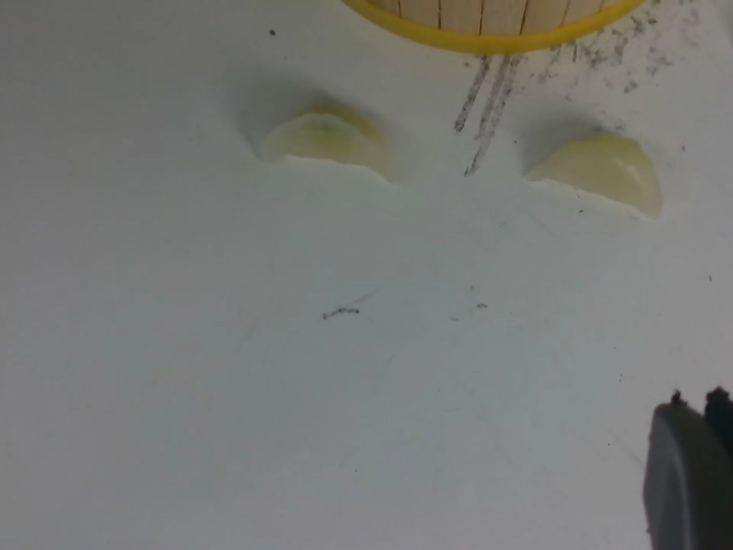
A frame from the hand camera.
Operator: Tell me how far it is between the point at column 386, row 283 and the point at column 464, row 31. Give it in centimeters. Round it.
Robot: 12 centimeters
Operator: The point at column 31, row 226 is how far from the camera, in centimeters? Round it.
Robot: 34 centimeters
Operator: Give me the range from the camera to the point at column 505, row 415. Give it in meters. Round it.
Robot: 0.29 meters
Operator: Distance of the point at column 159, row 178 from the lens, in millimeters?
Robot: 334 millimeters
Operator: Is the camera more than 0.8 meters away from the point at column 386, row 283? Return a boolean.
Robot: False
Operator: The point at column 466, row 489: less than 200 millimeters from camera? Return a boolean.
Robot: False
